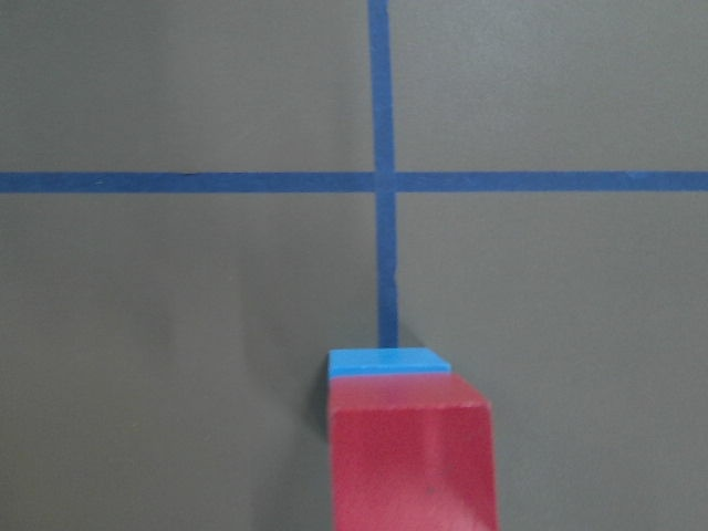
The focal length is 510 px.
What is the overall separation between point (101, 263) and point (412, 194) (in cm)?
15.4

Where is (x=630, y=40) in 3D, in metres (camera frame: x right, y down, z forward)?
(0.139, -0.115, 0.258)

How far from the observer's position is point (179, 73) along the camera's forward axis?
0.814 ft

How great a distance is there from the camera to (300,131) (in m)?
0.251

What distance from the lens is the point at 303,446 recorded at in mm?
250

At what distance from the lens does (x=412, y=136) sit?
253 millimetres

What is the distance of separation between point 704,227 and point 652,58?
90mm

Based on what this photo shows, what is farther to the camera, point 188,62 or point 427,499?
point 188,62

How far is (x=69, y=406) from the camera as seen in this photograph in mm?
245

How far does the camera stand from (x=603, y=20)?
25.7 cm

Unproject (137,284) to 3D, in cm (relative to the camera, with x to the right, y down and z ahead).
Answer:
(-10.4, 0.8, 24.7)

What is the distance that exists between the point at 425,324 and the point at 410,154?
84 mm

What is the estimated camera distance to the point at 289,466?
0.820 feet

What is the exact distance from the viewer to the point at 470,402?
0.160m

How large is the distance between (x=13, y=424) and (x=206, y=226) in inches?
5.19

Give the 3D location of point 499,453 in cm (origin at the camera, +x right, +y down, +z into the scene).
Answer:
(7.2, 9.2, 25.4)

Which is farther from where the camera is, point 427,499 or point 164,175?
point 164,175

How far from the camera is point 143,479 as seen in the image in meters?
0.247

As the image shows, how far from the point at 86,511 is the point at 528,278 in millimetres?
243

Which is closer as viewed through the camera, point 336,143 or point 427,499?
point 427,499

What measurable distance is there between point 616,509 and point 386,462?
17.0 centimetres
